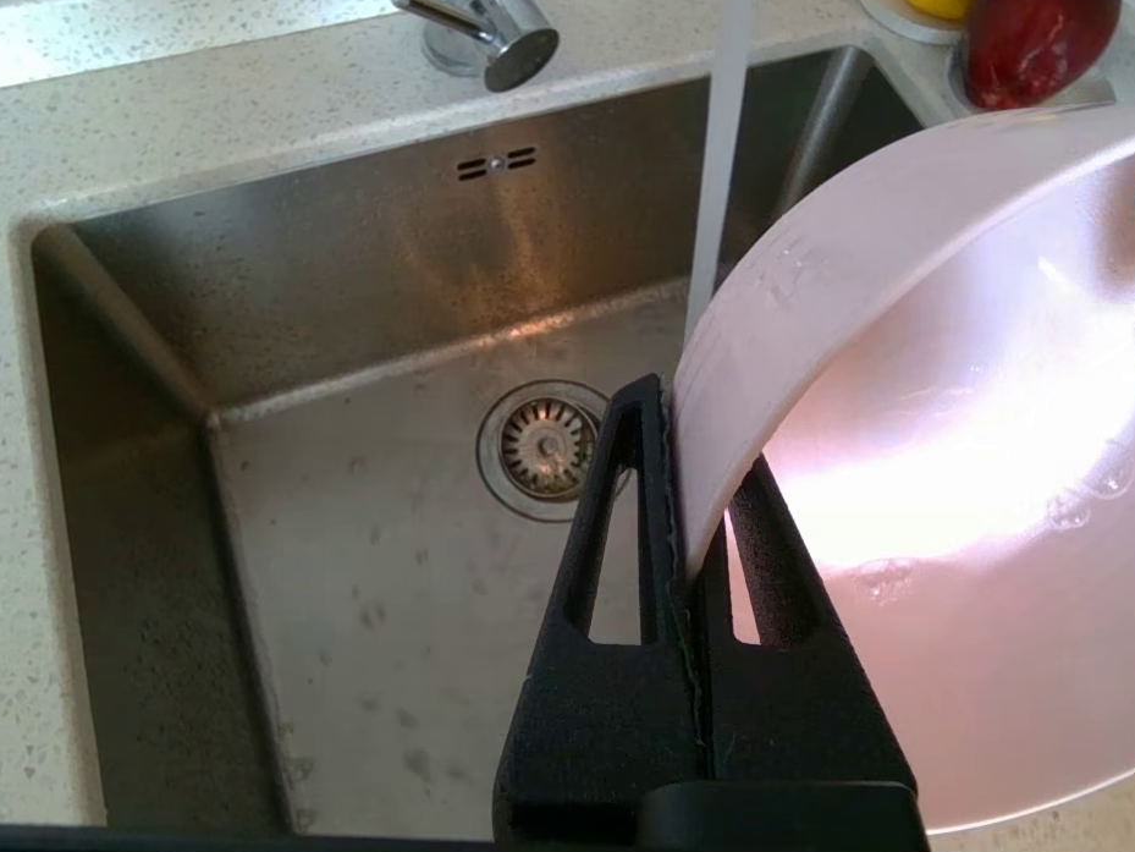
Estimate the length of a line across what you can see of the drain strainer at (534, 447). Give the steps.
Physical span ≈ 10.1 cm
Endpoints: (514, 509), (557, 381)
Apparent span = √((557 − 514)² + (509 − 381)²) = 135 px
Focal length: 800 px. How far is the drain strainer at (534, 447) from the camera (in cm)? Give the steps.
Distance = focal length × physical span / apparent span = 800 × 10.1 / 135 = 59.9 cm
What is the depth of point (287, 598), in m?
0.528
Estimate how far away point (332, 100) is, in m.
0.432
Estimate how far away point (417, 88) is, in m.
0.439
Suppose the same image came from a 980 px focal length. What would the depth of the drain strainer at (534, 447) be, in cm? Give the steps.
Distance = focal length × physical span / apparent span = 980 × 10.1 / 135 = 73.3 cm
